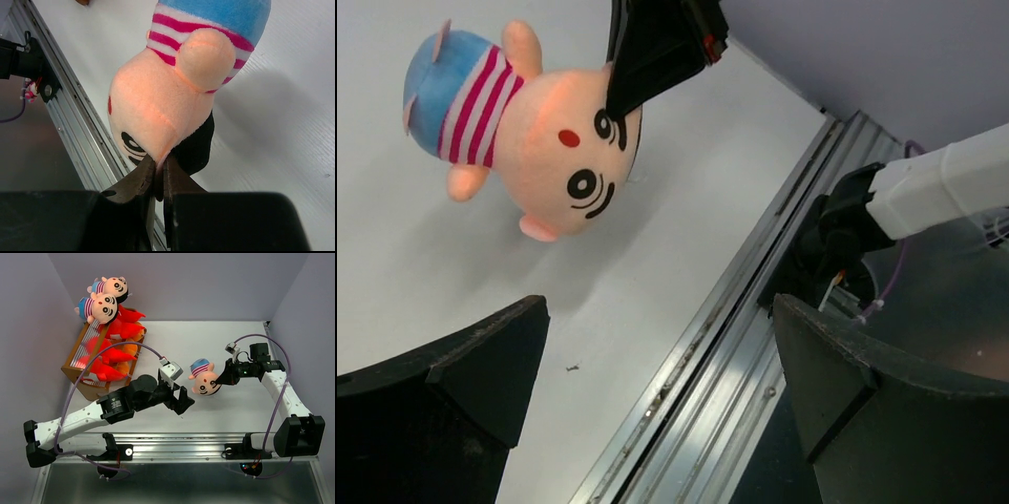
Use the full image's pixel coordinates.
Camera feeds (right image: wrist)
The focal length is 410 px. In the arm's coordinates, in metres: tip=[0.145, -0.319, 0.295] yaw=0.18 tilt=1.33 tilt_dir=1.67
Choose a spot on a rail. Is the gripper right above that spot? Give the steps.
Rail: at (705, 357)
Going straight down, the gripper lands at: (583, 390)
Error right in the image ≈ 0.127 m
Error up in the image ≈ 0.040 m
Image right, in the arm's axes = (cos(yaw), sin(yaw)) = (cos(0.18), sin(0.18)) = (0.984, 0.179)
Image up, in the arm's axes = (-sin(yaw), cos(yaw)) = (-0.179, 0.984)
Move = error right * image right + error up * image up = 0.127 * (0.984, 0.179) + 0.040 * (-0.179, 0.984) = (0.118, 0.062) m
Goal = tip + move = (0.145, -0.319) + (0.118, 0.062) = (0.263, -0.257) m
Length of the move = sqrt(0.118^2 + 0.062^2) = 0.133 m
Lined up (within 0.02 m)? 0.133 >= 0.02, so no
